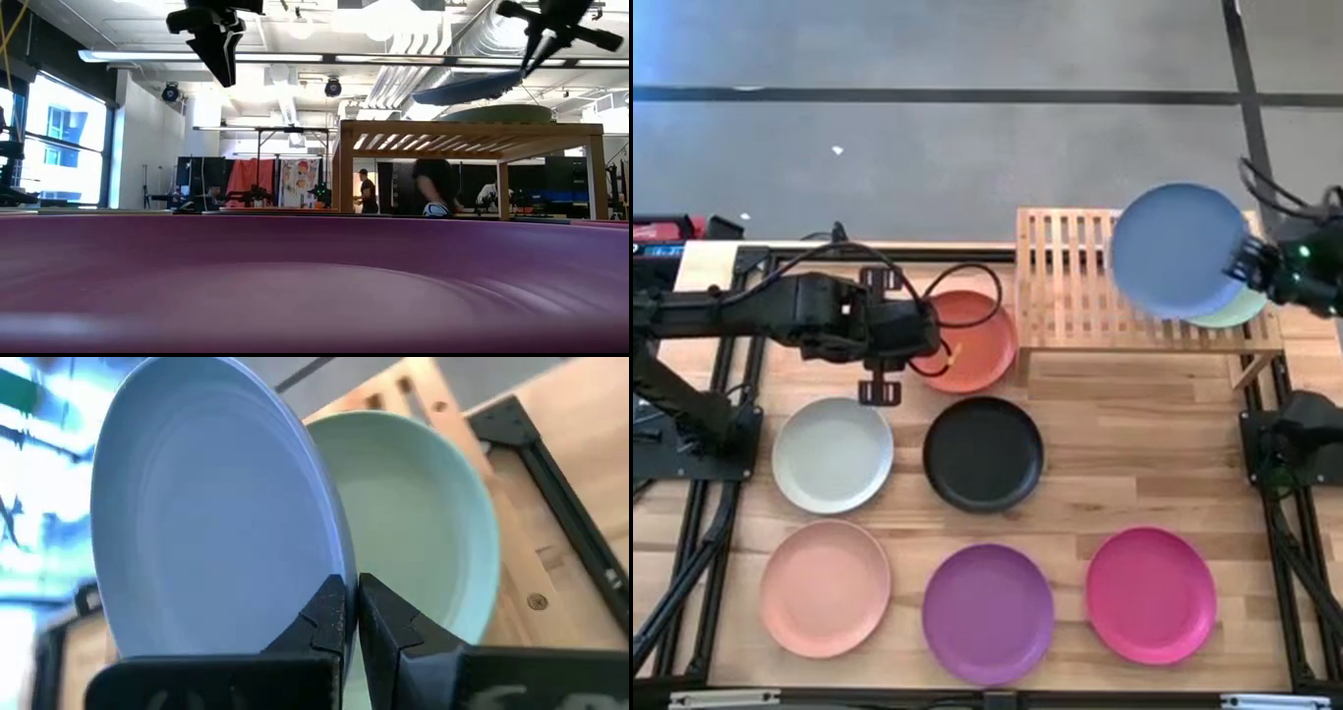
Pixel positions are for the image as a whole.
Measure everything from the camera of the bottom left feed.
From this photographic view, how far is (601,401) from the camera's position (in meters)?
0.33

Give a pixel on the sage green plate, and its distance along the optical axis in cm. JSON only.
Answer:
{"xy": [422, 524], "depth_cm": 20.7}

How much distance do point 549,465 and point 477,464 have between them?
18.8 cm

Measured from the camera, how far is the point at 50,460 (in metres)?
3.27

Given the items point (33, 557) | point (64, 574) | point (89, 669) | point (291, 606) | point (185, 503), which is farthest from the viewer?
point (33, 557)

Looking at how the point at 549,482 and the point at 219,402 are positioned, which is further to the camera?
the point at 549,482

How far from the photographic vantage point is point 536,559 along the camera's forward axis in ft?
0.58

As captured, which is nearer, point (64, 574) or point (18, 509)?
point (64, 574)

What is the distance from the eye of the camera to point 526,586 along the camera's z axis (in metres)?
0.18

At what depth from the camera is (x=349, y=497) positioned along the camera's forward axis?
0.771 feet

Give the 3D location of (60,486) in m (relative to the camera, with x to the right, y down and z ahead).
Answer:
(-2.537, -0.475, 3.070)

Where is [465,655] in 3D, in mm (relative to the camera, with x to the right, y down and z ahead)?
(18, 15, 40)

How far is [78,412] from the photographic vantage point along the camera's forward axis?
3281 millimetres

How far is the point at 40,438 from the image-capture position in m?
3.23

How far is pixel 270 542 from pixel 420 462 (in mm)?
120

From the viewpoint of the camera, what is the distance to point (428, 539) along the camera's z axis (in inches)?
7.98

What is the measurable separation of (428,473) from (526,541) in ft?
0.23

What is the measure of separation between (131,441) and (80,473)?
11.513 feet
